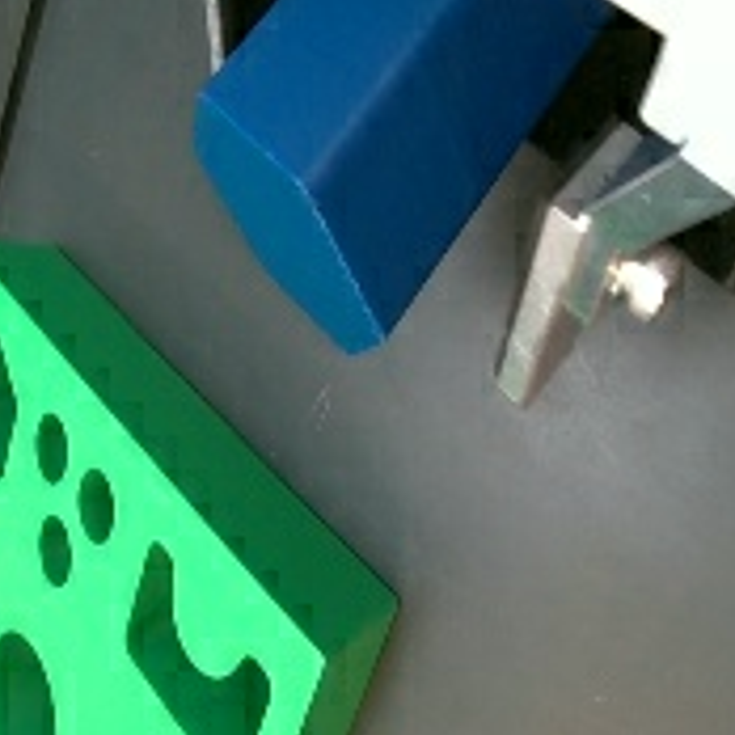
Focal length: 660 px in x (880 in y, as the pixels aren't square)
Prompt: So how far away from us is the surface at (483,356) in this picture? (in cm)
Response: about 22 centimeters

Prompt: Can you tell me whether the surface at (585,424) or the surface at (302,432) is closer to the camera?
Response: the surface at (585,424)

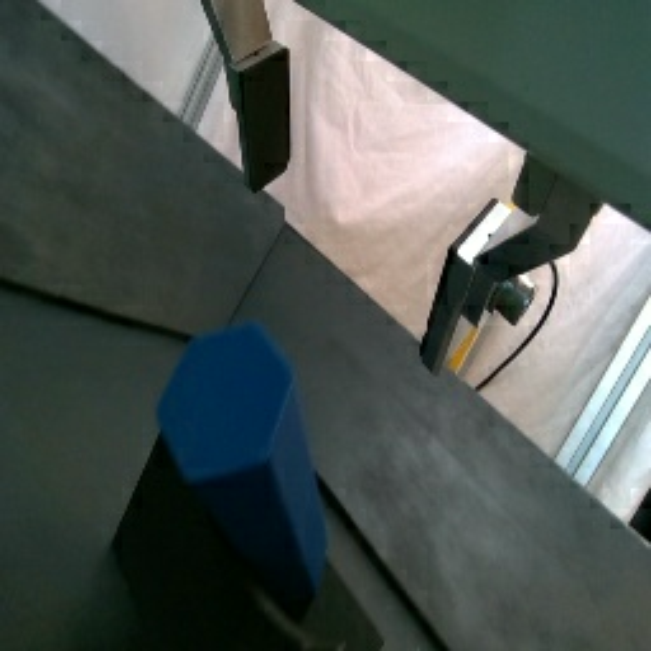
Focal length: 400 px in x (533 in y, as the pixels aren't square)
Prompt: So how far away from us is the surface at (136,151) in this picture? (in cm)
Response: about 43 centimeters

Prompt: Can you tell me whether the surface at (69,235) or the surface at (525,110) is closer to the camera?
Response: the surface at (525,110)

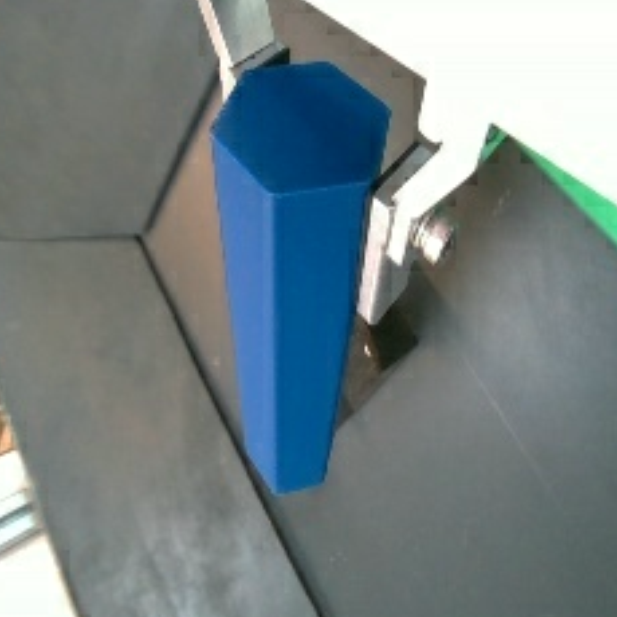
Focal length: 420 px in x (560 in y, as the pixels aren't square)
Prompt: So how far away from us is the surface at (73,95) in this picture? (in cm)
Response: about 44 centimeters

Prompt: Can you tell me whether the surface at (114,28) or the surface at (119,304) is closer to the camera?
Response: the surface at (114,28)

